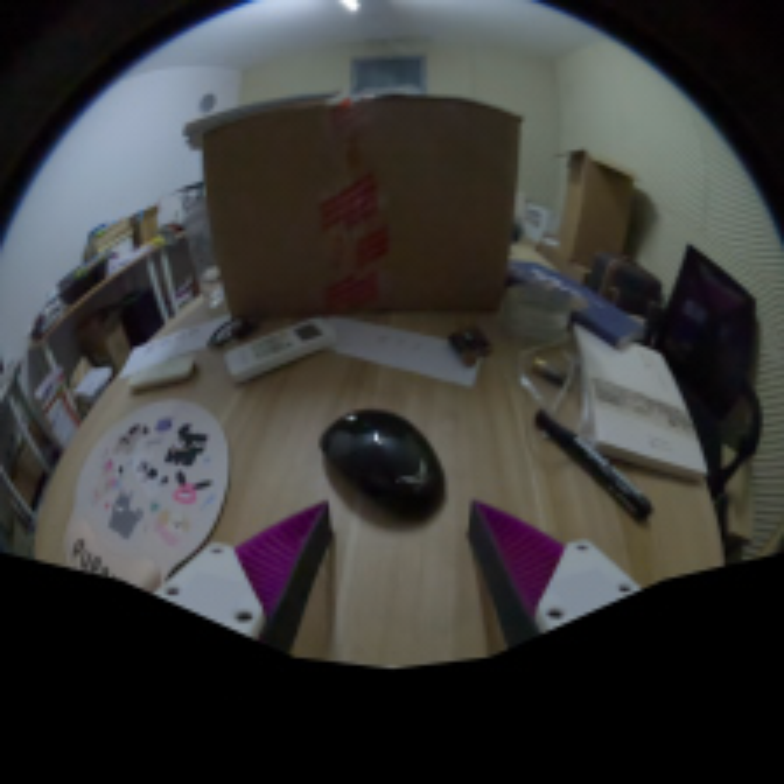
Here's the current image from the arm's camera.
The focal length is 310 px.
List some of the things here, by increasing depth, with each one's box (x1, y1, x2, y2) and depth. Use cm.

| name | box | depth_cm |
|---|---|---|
| black computer mouse | [318, 410, 444, 518] | 20.5 |
| black marker pen | [536, 410, 651, 522] | 22.0 |
| white remote control | [224, 318, 336, 382] | 31.4 |
| cardboard box | [186, 98, 522, 318] | 32.2 |
| white paper sheet | [329, 318, 480, 385] | 34.4 |
| blue book | [508, 259, 644, 350] | 38.6 |
| white paper sheet | [119, 315, 228, 378] | 40.1 |
| cardboard box | [546, 150, 634, 266] | 135.6 |

